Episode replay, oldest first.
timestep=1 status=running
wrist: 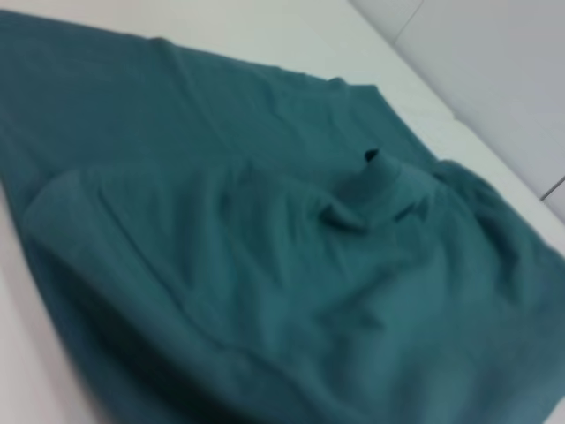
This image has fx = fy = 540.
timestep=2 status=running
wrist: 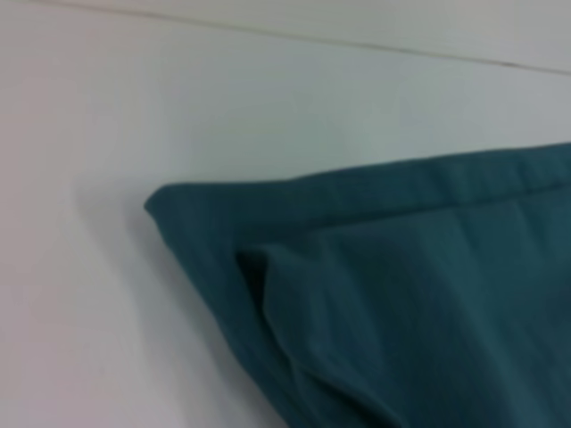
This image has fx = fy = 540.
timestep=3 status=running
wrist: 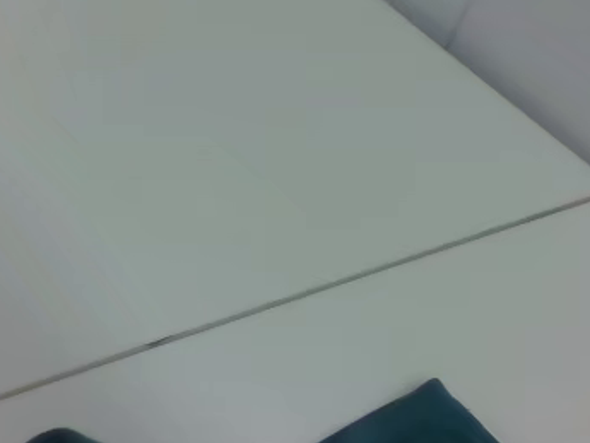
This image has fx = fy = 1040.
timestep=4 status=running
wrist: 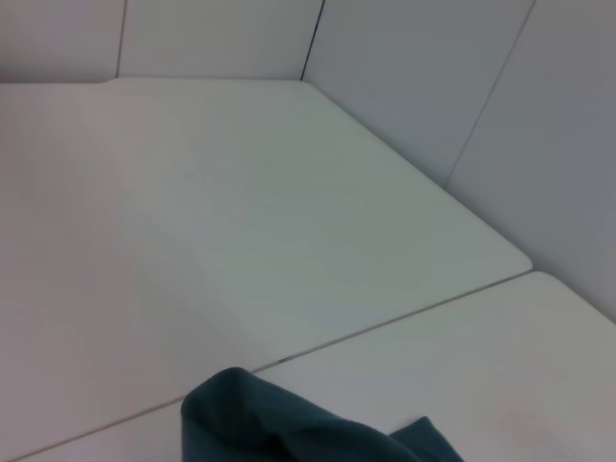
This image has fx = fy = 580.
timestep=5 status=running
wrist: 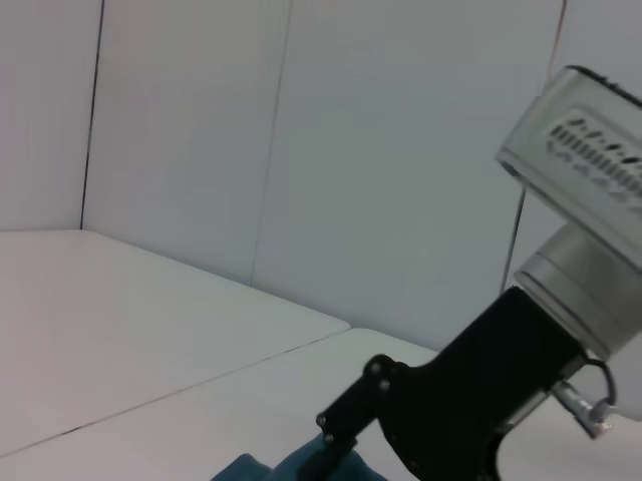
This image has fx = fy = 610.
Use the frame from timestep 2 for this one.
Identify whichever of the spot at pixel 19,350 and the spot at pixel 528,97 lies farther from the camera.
The spot at pixel 528,97.
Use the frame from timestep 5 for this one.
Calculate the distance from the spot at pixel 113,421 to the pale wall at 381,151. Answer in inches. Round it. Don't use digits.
Twenty-one inches.
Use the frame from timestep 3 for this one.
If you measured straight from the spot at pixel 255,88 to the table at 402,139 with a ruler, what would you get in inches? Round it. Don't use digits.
Five inches.
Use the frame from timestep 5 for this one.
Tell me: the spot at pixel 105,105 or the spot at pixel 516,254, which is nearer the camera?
The spot at pixel 516,254.
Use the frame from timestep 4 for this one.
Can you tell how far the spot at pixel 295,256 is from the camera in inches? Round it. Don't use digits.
Twenty-seven inches.
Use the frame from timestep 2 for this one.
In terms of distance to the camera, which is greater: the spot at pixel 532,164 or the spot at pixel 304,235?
The spot at pixel 532,164.
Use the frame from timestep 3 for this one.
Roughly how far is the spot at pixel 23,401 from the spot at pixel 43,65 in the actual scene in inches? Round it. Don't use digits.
Twelve inches.
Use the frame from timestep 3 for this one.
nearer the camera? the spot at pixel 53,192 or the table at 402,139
The spot at pixel 53,192.
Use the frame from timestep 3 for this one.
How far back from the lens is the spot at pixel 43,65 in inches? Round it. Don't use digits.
Twenty-eight inches.
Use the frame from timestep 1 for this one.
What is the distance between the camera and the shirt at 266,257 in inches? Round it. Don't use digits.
Thirteen inches.
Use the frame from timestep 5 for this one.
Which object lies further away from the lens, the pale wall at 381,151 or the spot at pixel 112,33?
The spot at pixel 112,33.
